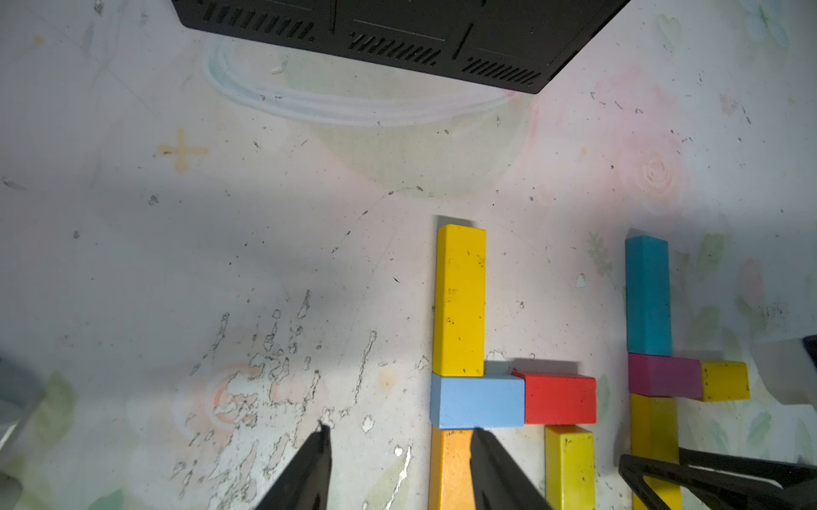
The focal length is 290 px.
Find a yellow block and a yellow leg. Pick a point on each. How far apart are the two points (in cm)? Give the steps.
Yellow block: pixel (459, 301), depth ≈ 18.2 cm
Yellow leg: pixel (568, 463), depth ≈ 19.1 cm
Gap across the image ≈ 12.7 cm
Depth gap = 19.1 - 18.2 = 0.9 cm
Distance = √(gap across the image² + depth gap²) = √(12.7² + 0.9²) = 12.7 cm
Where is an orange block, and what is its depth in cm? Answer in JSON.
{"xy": [449, 468], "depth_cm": 16.9}
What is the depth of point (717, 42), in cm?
31.4
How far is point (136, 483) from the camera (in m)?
0.140
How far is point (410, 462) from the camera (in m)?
0.177
